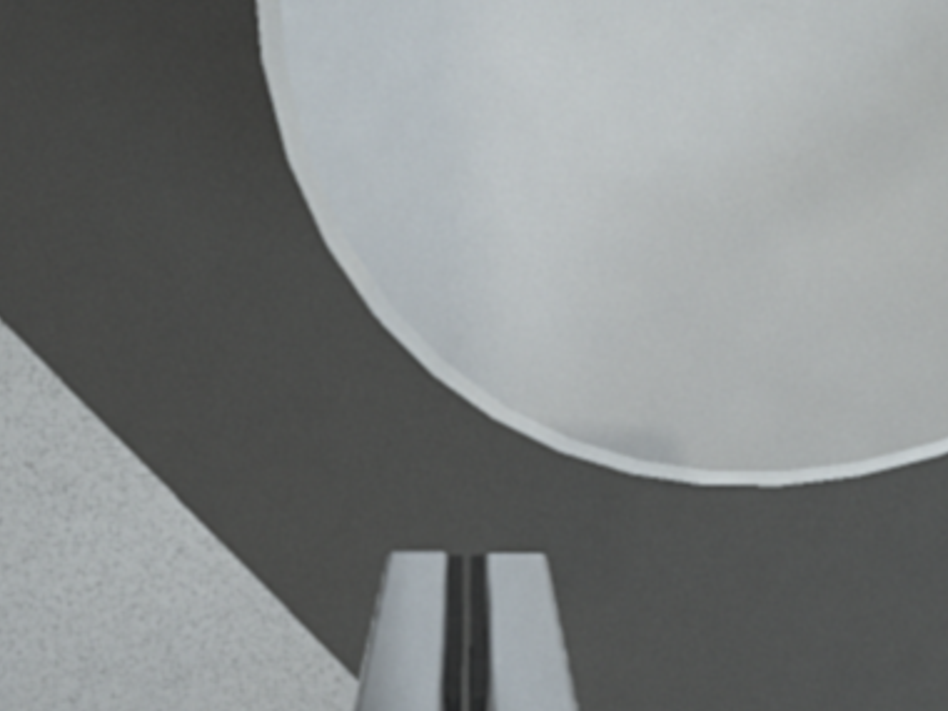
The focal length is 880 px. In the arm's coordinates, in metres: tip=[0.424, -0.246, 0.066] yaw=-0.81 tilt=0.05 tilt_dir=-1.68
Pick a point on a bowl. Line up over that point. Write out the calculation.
Bowl: pixel (729, 41)
Going straight down, the gripper lands at: (457, 311)
Offset right in the image ≈ 0.047 m
Offset up in the image ≈ 0.057 m
Image right, in the arm's axes = (cos(yaw), sin(yaw)) = (cos(-0.81), sin(-0.81)) = (0.689, -0.724)
Image up, in the arm's axes = (-sin(yaw), cos(yaw)) = (0.724, 0.689)
Move = offset right × image right + offset up × image up = 0.047 × (0.689, -0.724) + 0.057 × (0.724, 0.689) = (0.074, 0.005) m
Target = tip + move = (0.424, -0.246) + (0.074, 0.005) = (0.498, -0.241) m
Distance to move = √(0.074² + 0.005²) = 0.074 m
Lined up already (within 0.02 m)? 0.074 ≥ 0.02, so no
